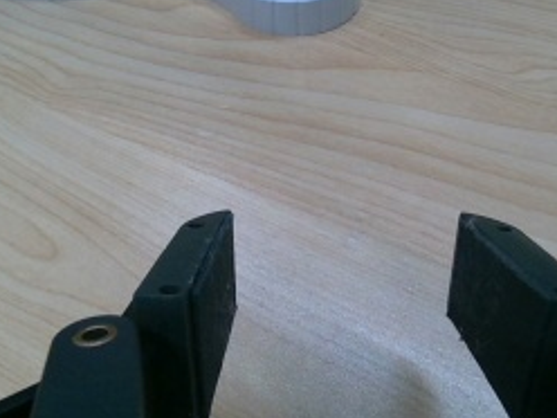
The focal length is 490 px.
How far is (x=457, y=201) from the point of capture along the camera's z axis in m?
0.15

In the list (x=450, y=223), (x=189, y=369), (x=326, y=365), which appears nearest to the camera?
(x=189, y=369)

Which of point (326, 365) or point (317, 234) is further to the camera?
point (317, 234)

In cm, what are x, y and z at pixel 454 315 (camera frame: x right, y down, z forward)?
(4.3, 2.6, 11.6)

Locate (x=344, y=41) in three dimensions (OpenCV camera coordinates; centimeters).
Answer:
(2.8, -7.0, 20.6)

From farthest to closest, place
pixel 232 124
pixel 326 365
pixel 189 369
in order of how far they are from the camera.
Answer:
pixel 232 124 > pixel 326 365 > pixel 189 369

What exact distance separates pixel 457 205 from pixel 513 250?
0.07 m

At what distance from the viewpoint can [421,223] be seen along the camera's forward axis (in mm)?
145

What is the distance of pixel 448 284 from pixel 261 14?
13.8cm

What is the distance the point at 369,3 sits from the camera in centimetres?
22.5

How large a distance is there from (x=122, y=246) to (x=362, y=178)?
3.02 inches

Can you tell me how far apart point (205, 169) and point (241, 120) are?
26 mm

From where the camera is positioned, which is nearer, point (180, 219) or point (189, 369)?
point (189, 369)

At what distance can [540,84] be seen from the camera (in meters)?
0.18

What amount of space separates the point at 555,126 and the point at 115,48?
0.17 meters

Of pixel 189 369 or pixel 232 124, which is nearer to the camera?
pixel 189 369

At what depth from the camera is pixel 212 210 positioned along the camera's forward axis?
15.3cm

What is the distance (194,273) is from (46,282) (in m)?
0.08

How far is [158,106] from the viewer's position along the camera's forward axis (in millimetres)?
185

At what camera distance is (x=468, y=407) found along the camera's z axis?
4.35 inches

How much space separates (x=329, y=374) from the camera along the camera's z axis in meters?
0.12

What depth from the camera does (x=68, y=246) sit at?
5.78 inches

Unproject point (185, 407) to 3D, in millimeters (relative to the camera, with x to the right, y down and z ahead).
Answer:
(-14, 30, 74)
